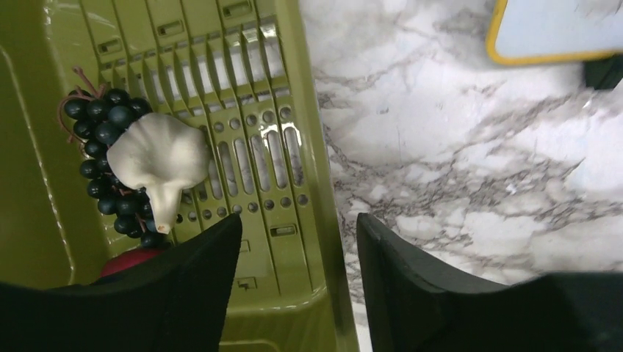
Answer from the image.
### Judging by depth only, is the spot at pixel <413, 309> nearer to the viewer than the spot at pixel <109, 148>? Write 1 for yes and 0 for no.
1

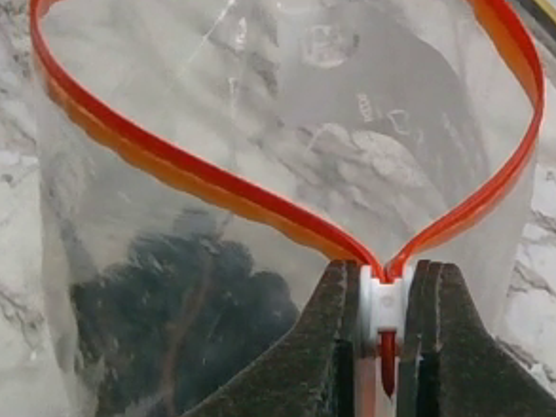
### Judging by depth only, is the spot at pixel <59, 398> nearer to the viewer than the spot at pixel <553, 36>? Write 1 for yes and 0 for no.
1

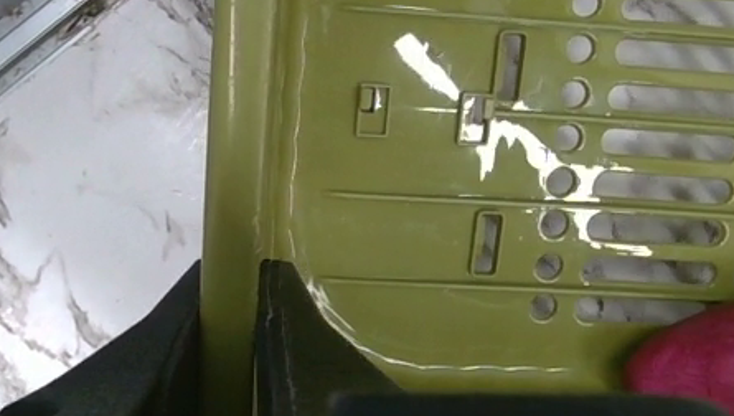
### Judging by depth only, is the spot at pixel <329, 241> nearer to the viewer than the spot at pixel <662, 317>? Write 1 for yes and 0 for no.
1

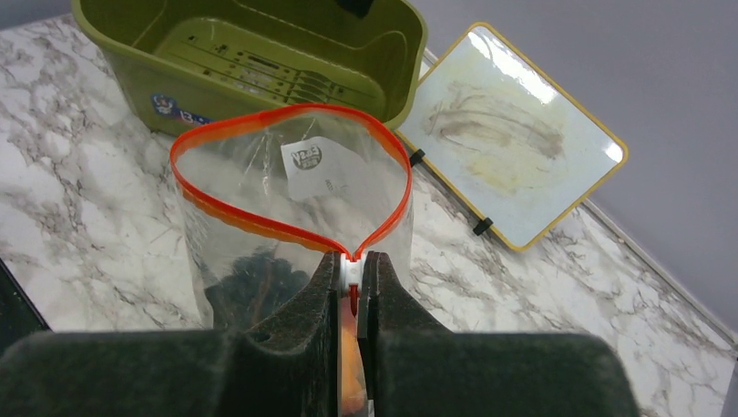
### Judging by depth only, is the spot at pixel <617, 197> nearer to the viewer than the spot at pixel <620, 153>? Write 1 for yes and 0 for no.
0

